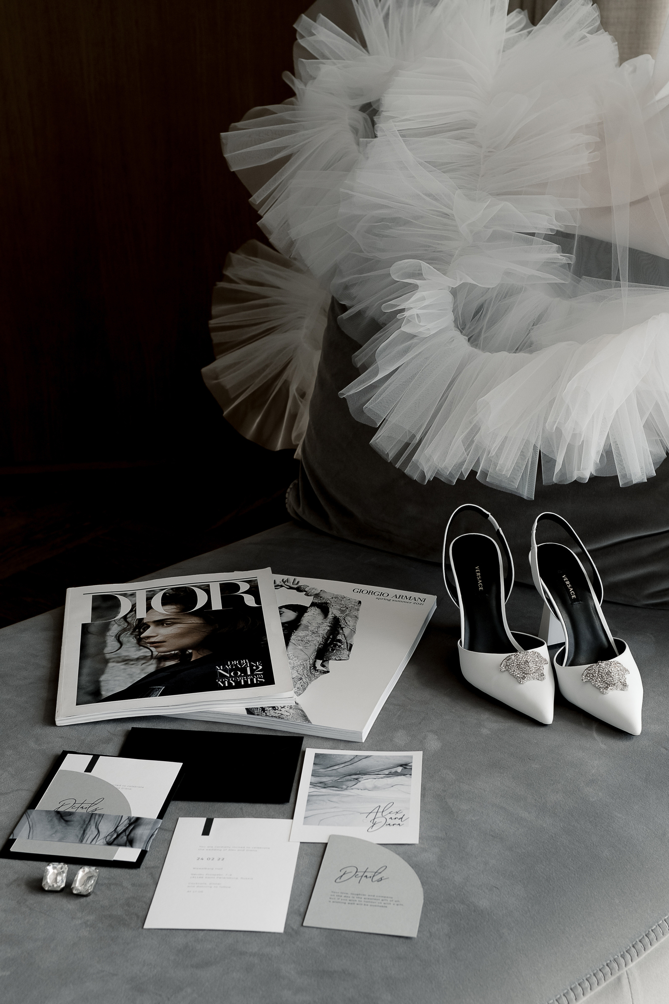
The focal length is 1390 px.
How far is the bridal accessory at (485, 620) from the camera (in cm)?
144.7
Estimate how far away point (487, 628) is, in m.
1.406
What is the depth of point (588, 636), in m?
1.380
